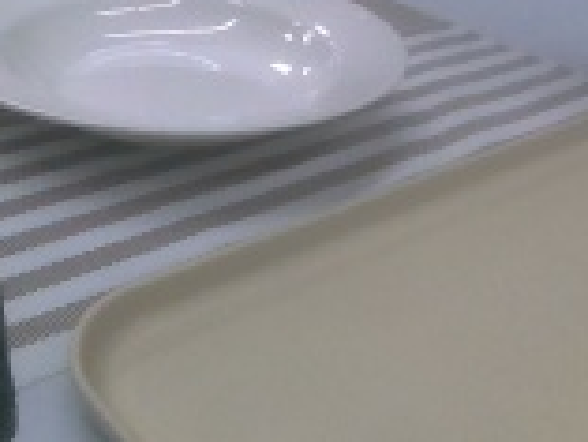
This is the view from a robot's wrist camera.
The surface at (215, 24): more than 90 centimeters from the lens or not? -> no
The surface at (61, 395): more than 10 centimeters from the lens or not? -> yes
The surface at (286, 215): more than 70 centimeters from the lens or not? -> no
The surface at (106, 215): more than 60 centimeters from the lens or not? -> no
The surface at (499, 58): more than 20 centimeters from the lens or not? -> yes
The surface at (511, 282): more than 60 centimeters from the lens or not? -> no
